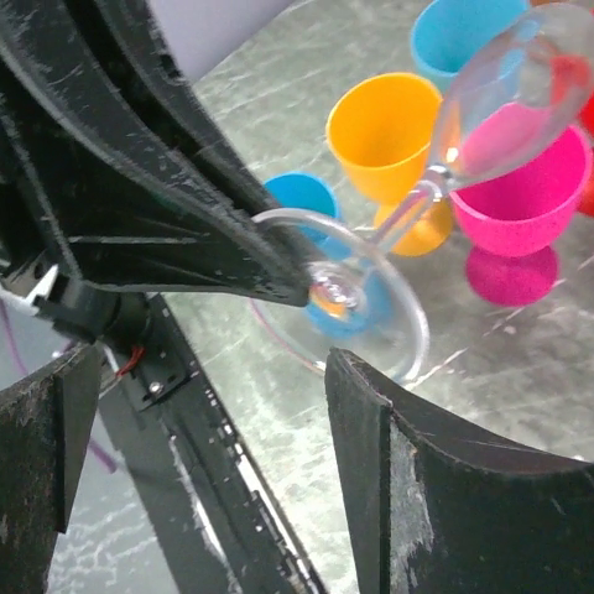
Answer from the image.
Q: If this image were displayed mirrored, would the pink goblet at pixel 537,186 show up on the left or right half?
A: Left
Q: If you guide a person facing the camera toward the pink goblet at pixel 537,186 by clock directions, with 12 straight ahead, is it closer to 3 o'clock or 9 o'clock?
A: 9 o'clock
